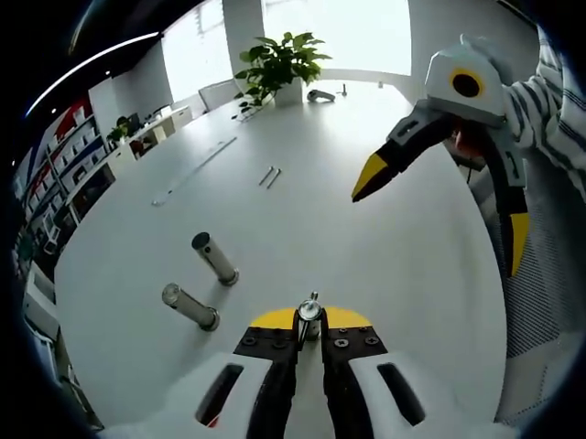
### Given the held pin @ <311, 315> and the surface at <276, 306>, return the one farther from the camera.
surface at <276, 306>

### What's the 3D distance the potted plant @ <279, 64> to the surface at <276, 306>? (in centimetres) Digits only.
82.0

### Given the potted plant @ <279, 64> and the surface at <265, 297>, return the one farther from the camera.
potted plant @ <279, 64>

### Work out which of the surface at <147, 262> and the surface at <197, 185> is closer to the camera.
surface at <147, 262>

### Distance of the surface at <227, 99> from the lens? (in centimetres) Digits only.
130.3

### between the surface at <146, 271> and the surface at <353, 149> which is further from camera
surface at <353, 149>

